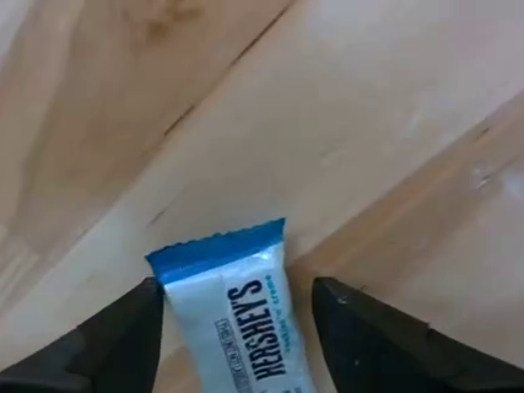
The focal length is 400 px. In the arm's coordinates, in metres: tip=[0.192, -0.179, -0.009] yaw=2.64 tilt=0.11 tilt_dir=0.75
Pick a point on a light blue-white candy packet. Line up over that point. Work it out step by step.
Light blue-white candy packet: pixel (241, 350)
Going straight down, the gripper lands at: (241, 294)
Offset right in the image ≈ 0.000 m
Offset up in the image ≈ -0.008 m
Image right, in the arm's axes = (cos(yaw), sin(yaw)) = (cos(2.64), sin(2.64)) = (-0.877, 0.481)
Image up, in the arm's axes = (-sin(yaw), cos(yaw)) = (-0.481, -0.877)
Move = offset right * image right + offset up * image up = 0.000 * (-0.877, 0.481) + (-0.008) * (-0.481, -0.877) = (0.004, 0.007) m
Goal = tip + move = (0.192, -0.179) + (0.004, 0.007) = (0.196, -0.172) m
Distance to move = sqrt(0.004^2 + 0.007^2) = 0.008 m
Lined up before the move (within 0.02 m)? 0.008 < 0.02, so yes
